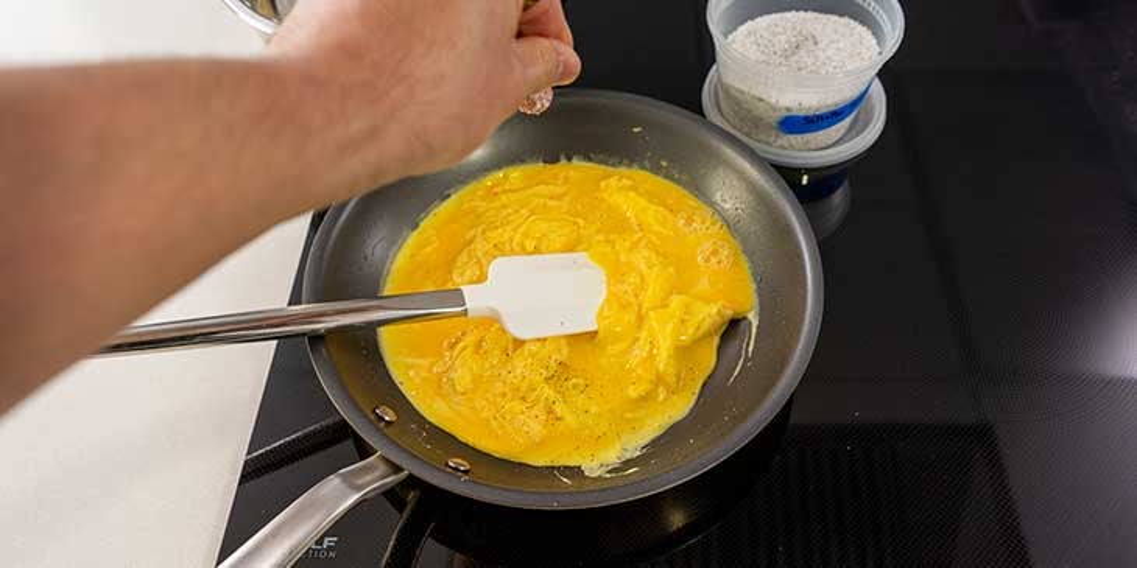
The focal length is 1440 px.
> What's the pan rim near (619, 490)'s width? Reply in plain English.
I'd say 23.0 centimeters.
> Is the scrambled egg near (587, 368) small enough across to fit a 40 centimeters opening? Write 1 for yes and 0 for no.
1
> Which is nearer to the camera, would you say: the pan rim near (619, 490) or the plastic container near (813, 164)? Reply in plain English.
Going with the pan rim.
